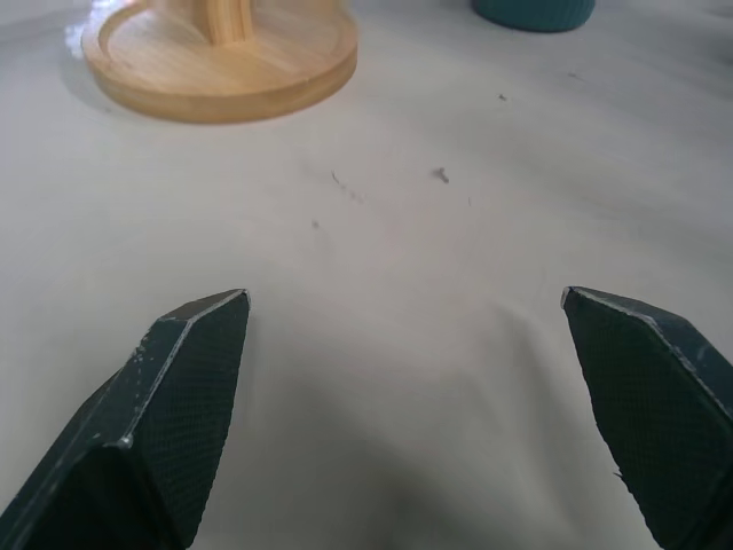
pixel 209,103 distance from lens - 17.5 cm.
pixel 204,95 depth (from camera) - 17.4 cm.
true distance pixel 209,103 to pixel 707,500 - 18.5 cm.
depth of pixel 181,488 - 6.6 cm.
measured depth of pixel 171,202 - 14.6 cm.
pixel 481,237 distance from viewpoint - 14.1 cm.
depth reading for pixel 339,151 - 16.8 cm.
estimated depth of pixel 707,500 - 6.0 cm.
